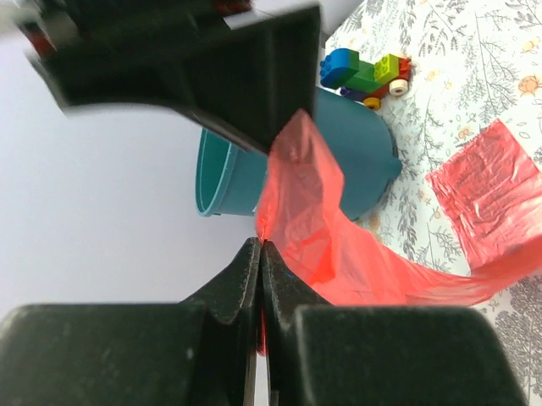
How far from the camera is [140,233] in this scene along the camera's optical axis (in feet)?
1.981

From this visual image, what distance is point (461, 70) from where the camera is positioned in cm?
43.1

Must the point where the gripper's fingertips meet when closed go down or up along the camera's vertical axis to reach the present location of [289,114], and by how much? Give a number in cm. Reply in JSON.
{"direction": "up", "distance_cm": 6.0}

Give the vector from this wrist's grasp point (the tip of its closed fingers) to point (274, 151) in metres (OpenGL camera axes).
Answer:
(0.006, 0.044, -0.008)

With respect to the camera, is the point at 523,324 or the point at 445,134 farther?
the point at 445,134

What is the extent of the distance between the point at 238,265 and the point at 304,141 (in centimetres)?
8.0

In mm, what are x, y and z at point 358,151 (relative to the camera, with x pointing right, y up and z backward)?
(134, 77, -473)

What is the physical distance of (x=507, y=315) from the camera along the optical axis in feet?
1.108

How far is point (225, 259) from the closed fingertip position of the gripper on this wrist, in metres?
0.514

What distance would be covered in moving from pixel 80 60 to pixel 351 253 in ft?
0.489

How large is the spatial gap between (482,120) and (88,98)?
43.8cm

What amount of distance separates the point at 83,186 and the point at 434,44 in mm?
613

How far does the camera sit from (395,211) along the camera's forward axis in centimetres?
50.7

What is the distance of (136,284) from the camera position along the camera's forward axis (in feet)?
1.929

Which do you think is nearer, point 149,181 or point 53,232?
point 53,232

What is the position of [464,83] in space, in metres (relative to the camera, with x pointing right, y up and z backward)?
(0.259, 0.159, -0.425)

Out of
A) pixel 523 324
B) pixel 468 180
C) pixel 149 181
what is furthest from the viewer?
pixel 149 181

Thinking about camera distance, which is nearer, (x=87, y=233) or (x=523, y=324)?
(x=523, y=324)

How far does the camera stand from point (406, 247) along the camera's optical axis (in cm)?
47.6

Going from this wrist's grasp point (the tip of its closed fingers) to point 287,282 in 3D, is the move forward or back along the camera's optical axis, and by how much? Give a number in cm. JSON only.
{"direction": "back", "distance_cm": 5.6}

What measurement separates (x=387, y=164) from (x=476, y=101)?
0.138 metres

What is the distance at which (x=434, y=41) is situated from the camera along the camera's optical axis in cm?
48.2

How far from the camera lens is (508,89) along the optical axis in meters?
0.371

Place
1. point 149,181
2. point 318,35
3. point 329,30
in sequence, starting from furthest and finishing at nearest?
point 329,30 → point 149,181 → point 318,35

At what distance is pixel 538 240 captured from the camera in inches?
12.68

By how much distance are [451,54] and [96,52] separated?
494 millimetres

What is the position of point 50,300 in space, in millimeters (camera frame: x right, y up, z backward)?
(-351, -155, -539)
